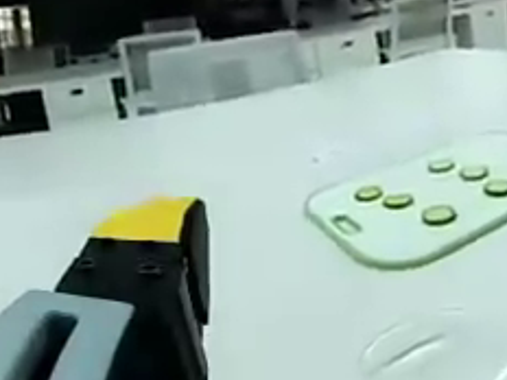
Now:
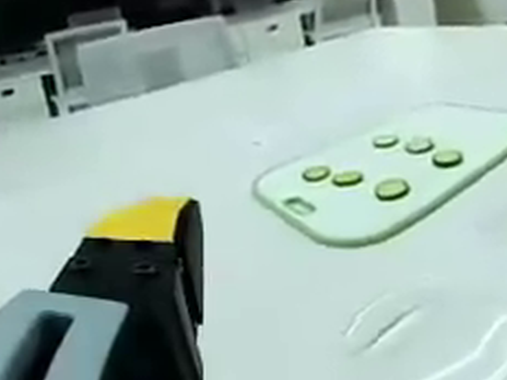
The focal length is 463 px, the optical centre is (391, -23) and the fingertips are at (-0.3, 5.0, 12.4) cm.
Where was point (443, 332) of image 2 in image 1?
[466, 362]
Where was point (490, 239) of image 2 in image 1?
out of view
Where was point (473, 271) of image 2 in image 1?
[505, 304]
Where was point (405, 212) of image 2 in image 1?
[449, 239]
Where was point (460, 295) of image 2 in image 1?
[488, 327]
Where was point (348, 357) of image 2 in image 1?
[365, 376]
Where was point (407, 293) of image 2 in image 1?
[436, 320]
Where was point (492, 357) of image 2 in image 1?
out of view
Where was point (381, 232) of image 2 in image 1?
[422, 256]
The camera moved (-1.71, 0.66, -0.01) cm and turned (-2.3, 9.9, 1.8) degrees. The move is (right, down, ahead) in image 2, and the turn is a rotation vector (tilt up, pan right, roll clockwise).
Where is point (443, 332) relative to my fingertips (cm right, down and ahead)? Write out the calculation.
Match in image 1: (466, 362)
Lens distortion: too large to triangulate
Estimated depth ≈ 20.7 cm
Right of the camera ≈ 3.0 cm
Down from the camera ≈ 20.4 cm
Offset = (right, down, depth) − fingertips = (3.0, 20.4, 20.7) − (-0.3, 5.0, 12.4) = (3.3, 15.4, 8.3) cm
Would the fingertips close on that exact spot? no
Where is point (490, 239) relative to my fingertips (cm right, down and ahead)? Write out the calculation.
Match in image 1: out of view, so can't triangulate
Estimated depth ≈ 29.7 cm
Right of the camera ≈ 7.3 cm
Down from the camera ≈ 19.3 cm
Offset = (right, down, depth) − fingertips = (7.3, 19.3, 29.7) − (-0.3, 5.0, 12.4) = (7.6, 14.3, 17.3) cm
Would the fingertips close on that exact spot? no
